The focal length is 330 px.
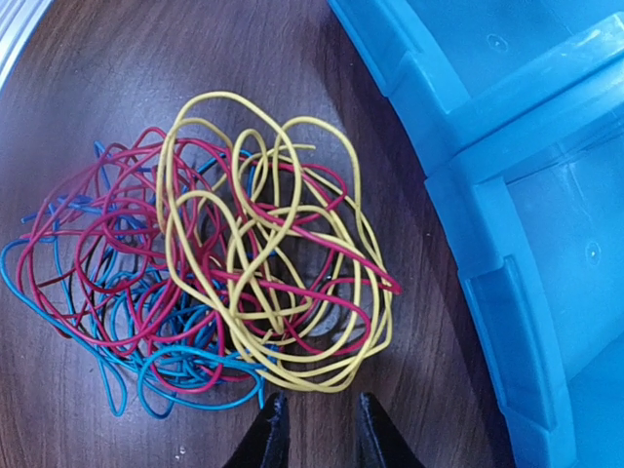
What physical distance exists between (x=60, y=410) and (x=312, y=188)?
0.579 ft

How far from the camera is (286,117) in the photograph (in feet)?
0.52

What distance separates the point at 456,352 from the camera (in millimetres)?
146

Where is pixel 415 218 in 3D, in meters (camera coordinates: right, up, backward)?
(0.048, 0.006, -0.155)

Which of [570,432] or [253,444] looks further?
[570,432]

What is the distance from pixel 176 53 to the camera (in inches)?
6.33

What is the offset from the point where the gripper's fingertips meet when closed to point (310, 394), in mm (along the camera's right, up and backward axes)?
(-4, -19, -45)

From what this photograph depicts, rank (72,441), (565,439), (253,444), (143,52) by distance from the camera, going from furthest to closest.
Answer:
(143,52) > (72,441) > (565,439) > (253,444)

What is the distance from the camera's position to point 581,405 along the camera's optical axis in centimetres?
11.7

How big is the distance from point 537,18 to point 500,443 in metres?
0.31

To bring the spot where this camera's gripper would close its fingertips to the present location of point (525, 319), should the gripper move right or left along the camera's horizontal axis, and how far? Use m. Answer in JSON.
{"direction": "right", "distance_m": 0.071}

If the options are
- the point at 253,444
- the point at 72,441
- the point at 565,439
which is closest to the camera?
the point at 253,444

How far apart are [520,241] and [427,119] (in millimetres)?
55

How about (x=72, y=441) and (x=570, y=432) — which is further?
(x=72, y=441)

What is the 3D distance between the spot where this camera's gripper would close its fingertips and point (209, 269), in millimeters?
56

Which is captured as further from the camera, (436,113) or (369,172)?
(369,172)

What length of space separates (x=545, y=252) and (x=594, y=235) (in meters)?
0.05

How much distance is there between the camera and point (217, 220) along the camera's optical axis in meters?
0.13

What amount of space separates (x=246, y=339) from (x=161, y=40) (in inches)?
7.04

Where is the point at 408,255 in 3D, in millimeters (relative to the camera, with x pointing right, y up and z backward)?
(43, -11, -152)

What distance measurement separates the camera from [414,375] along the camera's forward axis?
0.14 m

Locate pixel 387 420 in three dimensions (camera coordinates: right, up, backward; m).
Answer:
(0.018, -0.048, -0.073)

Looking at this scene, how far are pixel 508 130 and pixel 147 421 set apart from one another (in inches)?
7.49

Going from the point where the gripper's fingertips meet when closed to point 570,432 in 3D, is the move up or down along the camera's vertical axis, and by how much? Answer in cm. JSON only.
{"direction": "down", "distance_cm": 2.6}

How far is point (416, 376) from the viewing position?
14.2 centimetres

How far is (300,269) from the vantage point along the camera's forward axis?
14.6 cm

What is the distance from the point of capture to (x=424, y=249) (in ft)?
0.50
